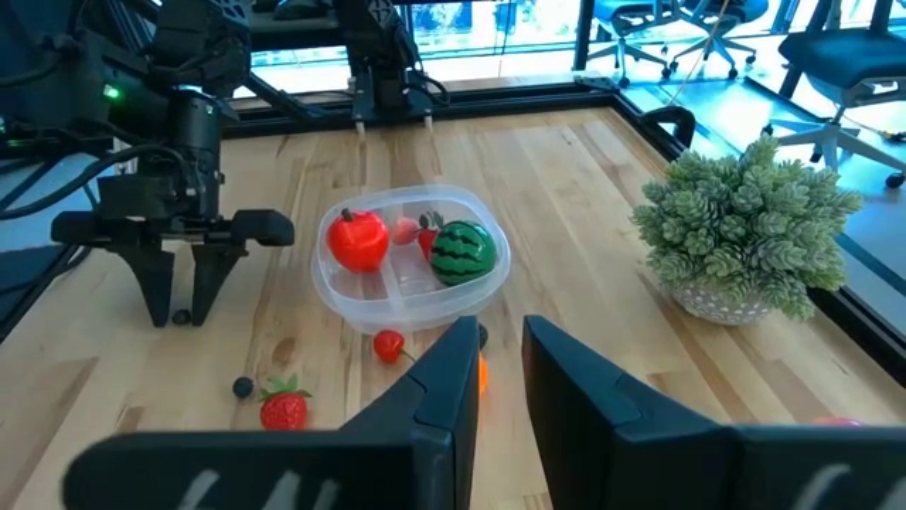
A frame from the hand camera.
[request] Would sliding the strawberry near (283, 411) a little rightward in the image bring it nearer to the striped green ball near (463, 251)?
[reply] yes
[request] Approaching the striped green ball near (463, 251) to sweep it apart from the strawberry near (283, 411): come at it from the right or left, in camera terms?
[reply] left
[request] Scanning upward from the bottom edge of the image, which of the strawberry near (283, 411) or the striped green ball near (463, 251) do you hit last?
[reply] the striped green ball
[request] Were the photo printed and hung upside down on a wall, which of the strawberry near (283, 411) or the striped green ball near (463, 251) would be seen nearer the floor?
[reply] the striped green ball
